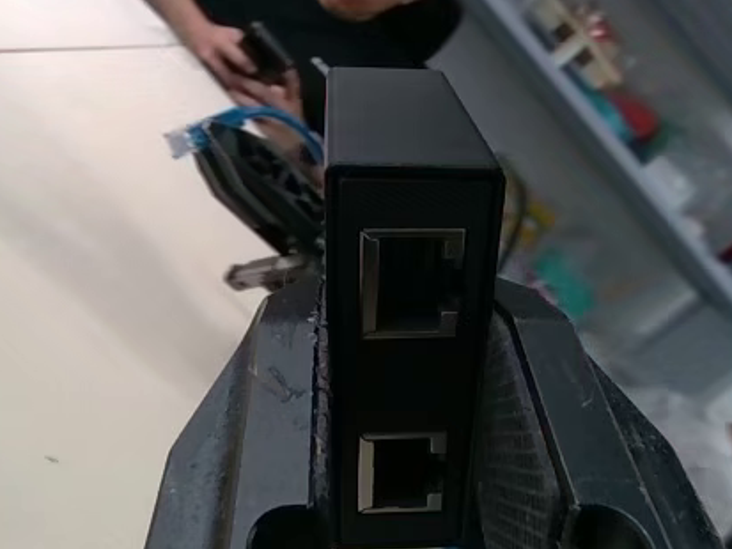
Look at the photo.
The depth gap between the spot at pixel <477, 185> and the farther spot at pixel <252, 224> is 26.3 centimetres.
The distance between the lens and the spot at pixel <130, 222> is 36.6 centimetres.
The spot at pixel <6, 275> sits 25.9 centimetres from the camera.
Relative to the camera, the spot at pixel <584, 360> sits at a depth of 7.5 centimetres.
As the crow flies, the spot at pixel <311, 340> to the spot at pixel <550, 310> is 2.8 centimetres.
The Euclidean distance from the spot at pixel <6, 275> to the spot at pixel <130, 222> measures 11.2 centimetres.
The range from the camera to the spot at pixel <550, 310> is 8.3 centimetres.
